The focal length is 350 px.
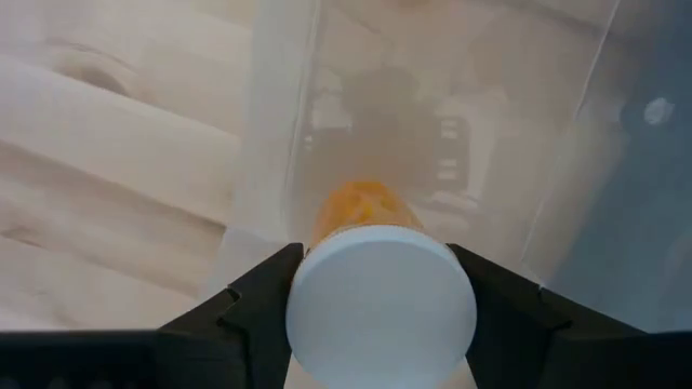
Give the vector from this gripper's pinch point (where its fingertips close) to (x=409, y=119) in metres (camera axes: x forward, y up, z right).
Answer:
(0.045, 0.053, 0.017)

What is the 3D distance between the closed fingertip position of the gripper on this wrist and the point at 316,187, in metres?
0.065

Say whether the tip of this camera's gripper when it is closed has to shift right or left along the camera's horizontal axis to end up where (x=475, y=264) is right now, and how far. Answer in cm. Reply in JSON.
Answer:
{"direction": "right", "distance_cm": 2.2}

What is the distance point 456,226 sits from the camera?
0.167 meters

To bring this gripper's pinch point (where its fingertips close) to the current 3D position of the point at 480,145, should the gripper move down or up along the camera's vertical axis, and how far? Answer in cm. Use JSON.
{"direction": "up", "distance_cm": 4.2}

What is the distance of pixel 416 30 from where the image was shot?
0.144m

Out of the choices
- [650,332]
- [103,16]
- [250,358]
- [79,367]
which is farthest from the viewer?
[650,332]

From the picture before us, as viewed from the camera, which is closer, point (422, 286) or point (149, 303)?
point (422, 286)

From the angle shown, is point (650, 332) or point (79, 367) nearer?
point (79, 367)

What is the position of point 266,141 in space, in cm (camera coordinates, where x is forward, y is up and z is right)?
(16.1, 2.6, -3.6)

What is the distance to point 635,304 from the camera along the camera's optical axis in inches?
6.78

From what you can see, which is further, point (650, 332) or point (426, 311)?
point (650, 332)

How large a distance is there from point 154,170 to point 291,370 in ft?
0.426

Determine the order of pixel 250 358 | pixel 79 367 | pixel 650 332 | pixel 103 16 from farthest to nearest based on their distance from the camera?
pixel 650 332 → pixel 103 16 → pixel 250 358 → pixel 79 367

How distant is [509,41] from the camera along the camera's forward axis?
5.62 inches

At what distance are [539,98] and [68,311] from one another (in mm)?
265

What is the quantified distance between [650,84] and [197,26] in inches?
7.53

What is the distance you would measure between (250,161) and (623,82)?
164 mm

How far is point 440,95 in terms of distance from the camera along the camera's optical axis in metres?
0.150

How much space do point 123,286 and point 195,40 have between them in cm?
13.4

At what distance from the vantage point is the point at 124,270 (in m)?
0.185

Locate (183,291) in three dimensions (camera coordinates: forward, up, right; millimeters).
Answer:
(186, -50, -87)

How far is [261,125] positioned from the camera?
0.521 feet

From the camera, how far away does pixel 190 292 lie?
18.6 cm

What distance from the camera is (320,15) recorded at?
144 mm

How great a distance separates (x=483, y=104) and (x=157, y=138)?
0.488 ft

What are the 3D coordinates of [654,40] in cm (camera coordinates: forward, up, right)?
(13.9, 6.3, 12.4)
